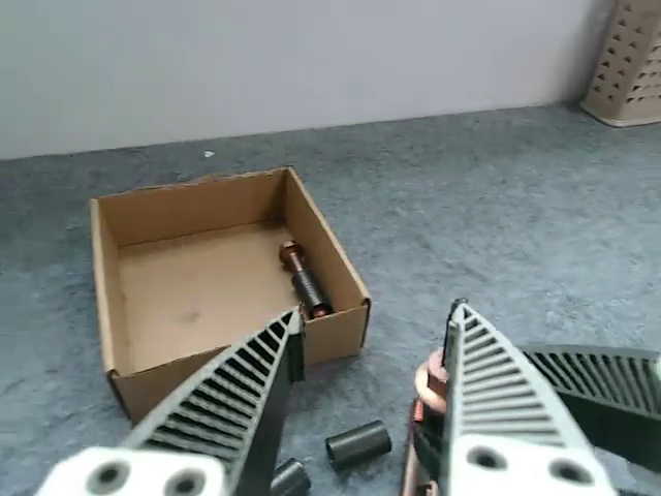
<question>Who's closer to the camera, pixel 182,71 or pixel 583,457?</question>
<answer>Pixel 583,457</answer>
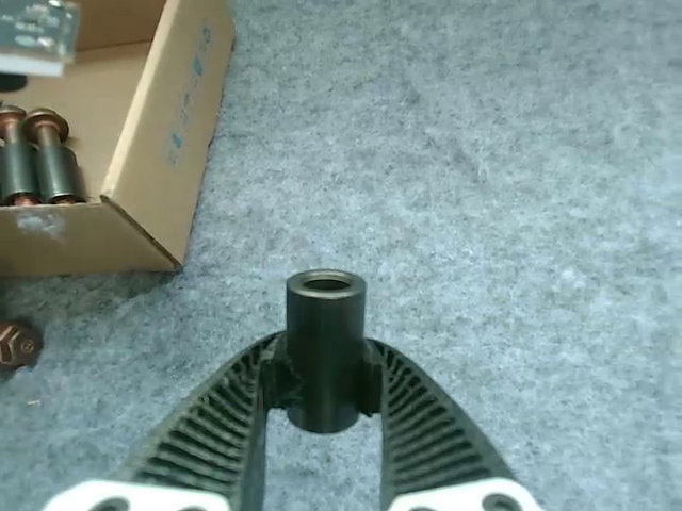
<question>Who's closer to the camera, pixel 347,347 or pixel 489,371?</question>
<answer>Pixel 347,347</answer>
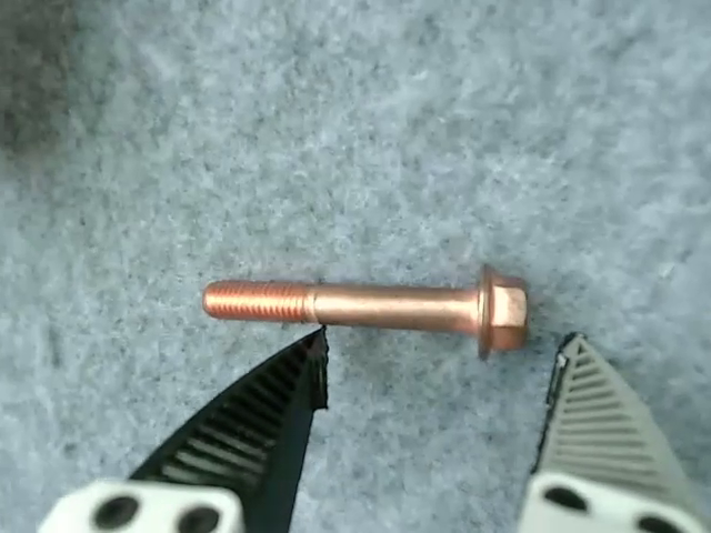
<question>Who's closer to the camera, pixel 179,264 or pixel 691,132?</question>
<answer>Pixel 691,132</answer>
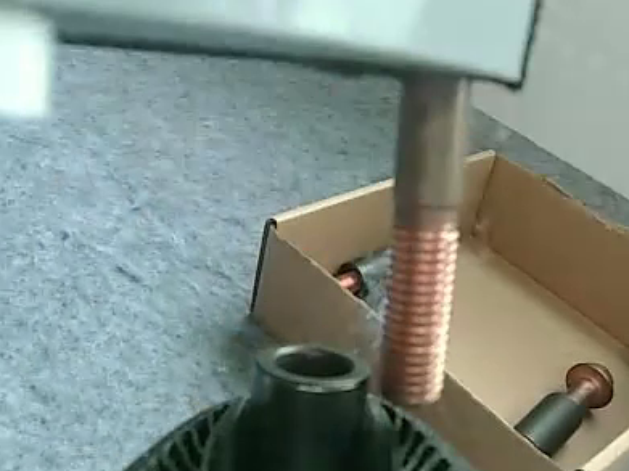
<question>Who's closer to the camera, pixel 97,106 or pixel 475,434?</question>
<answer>Pixel 475,434</answer>
